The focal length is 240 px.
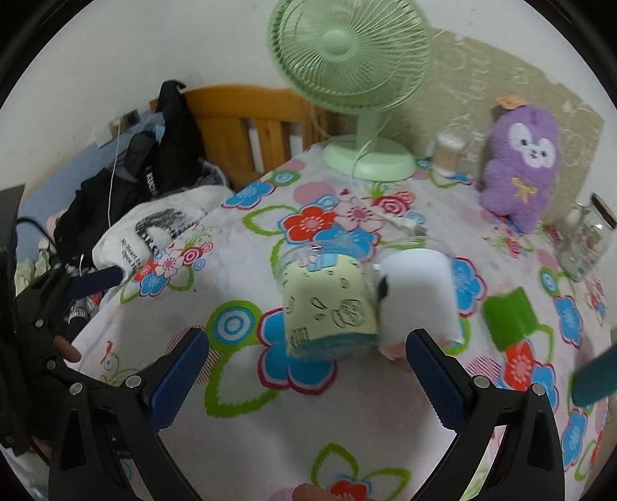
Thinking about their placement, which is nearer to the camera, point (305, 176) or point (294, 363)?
point (294, 363)

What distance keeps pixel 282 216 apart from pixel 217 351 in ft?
0.599

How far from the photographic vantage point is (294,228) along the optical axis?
0.285 meters

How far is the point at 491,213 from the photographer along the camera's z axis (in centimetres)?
30.1

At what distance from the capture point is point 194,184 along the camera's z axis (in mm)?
780

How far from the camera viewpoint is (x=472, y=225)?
28.1 centimetres

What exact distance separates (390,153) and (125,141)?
1125 mm

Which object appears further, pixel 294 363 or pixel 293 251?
pixel 293 251

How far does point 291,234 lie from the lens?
0.278 metres

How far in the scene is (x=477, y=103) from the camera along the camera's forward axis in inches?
10.50

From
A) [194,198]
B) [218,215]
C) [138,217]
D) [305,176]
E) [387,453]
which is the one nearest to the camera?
[387,453]

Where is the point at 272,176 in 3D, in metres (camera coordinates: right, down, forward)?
(-0.057, -0.142, 0.368)

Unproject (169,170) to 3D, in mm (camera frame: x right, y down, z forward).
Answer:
(-468, -314, 664)

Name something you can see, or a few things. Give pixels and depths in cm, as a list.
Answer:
- tabletop [239, 436]: 14.3 cm
- white cup [418, 293]: 14.9 cm

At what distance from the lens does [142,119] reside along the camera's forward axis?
80.0cm

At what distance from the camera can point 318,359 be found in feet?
0.574

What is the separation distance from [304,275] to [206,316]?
118mm

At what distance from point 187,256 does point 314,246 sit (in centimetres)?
15.4
